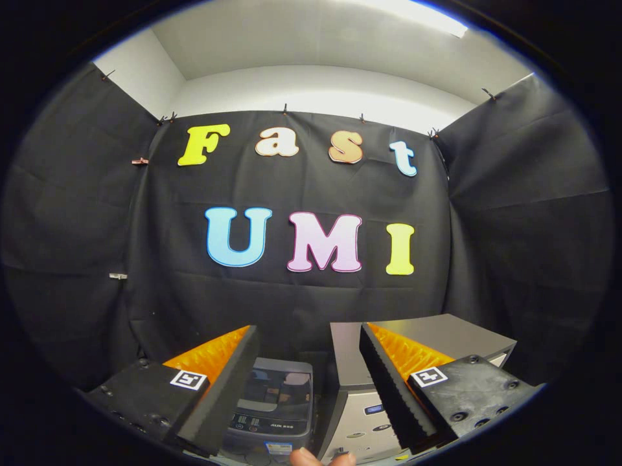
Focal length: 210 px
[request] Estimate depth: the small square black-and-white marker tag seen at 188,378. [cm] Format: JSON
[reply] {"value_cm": 5.5}
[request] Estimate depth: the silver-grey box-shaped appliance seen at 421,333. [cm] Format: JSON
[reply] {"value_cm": 37.1}
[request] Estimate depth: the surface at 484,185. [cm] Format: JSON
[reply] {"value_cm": 74.5}
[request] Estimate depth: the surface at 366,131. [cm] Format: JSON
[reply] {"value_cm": 117.2}
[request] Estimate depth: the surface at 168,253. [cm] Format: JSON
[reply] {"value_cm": 86.1}
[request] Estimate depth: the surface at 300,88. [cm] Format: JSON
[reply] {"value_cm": 121.4}
